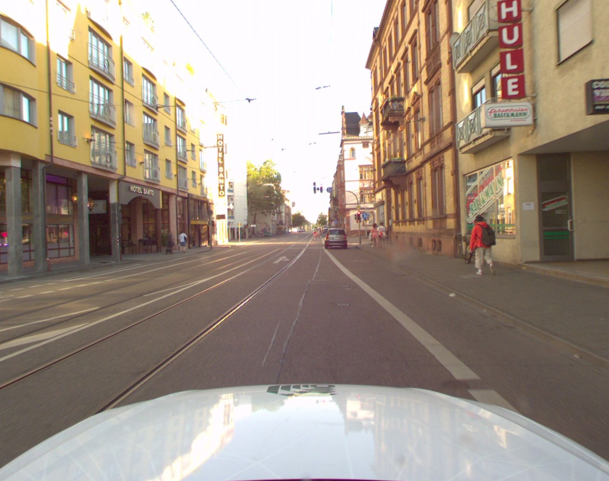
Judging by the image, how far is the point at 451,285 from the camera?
10461 millimetres

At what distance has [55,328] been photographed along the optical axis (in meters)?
8.16

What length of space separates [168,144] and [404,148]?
19.8 meters

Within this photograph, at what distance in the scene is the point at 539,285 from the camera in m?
9.14

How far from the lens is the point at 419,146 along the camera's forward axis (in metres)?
22.1

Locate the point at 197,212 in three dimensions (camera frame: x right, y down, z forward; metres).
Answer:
(-11.18, -2.90, 42.67)

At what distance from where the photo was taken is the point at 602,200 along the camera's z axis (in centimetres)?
1170

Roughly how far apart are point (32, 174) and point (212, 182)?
2812 centimetres

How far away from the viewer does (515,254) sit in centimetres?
1227

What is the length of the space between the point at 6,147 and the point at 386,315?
54.0 feet

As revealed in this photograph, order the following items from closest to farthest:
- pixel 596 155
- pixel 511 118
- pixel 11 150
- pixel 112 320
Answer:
pixel 112 320, pixel 511 118, pixel 596 155, pixel 11 150

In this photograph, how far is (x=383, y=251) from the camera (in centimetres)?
2363

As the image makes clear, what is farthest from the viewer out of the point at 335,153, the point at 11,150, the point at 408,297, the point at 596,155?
the point at 335,153

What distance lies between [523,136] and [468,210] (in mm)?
5065

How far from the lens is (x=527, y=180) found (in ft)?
38.6

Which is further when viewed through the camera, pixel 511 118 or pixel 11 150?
pixel 11 150

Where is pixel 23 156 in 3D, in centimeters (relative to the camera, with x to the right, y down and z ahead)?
(-1172, -347, 1693)

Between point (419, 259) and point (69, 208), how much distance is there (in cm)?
2096

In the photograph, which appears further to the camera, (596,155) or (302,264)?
(302,264)

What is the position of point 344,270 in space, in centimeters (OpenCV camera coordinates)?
(150, 110, 1589)

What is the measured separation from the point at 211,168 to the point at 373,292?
4123 centimetres

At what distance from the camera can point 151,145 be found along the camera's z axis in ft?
99.2

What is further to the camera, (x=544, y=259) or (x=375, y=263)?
(x=375, y=263)
